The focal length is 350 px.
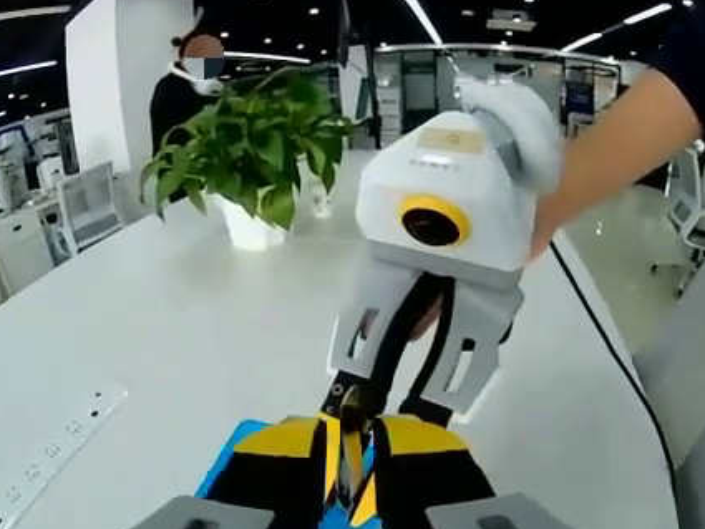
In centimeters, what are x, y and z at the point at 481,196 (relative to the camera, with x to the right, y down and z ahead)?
(4.4, -2.3, 11.2)

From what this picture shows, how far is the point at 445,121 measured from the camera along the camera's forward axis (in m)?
0.128

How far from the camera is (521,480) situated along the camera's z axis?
22.2 centimetres

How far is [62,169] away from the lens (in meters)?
2.325

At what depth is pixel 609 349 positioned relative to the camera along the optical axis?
1.099 ft

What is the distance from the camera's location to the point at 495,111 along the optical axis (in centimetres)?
12.2

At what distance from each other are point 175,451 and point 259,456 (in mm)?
256

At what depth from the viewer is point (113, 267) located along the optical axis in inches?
25.81

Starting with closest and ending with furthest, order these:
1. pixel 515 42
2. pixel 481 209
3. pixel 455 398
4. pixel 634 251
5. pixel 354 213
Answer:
1. pixel 481 209
2. pixel 455 398
3. pixel 354 213
4. pixel 634 251
5. pixel 515 42

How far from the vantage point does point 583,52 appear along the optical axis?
4.151 m

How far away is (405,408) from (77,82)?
12.453ft

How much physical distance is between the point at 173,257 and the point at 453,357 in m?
0.683

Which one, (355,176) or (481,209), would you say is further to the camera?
(355,176)

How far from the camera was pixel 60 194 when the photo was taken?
1619 mm

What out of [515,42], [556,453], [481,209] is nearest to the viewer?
[481,209]

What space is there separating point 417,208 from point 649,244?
11.586ft

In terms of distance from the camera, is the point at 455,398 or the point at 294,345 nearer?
the point at 455,398

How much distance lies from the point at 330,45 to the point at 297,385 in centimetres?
560.4

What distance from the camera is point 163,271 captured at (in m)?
0.621

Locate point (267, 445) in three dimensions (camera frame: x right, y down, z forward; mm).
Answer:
(-25, 54, 93)

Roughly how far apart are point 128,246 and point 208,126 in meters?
0.436

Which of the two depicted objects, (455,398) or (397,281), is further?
(397,281)

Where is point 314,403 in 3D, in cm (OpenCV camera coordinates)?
(-3.7, 13.7, 32.6)
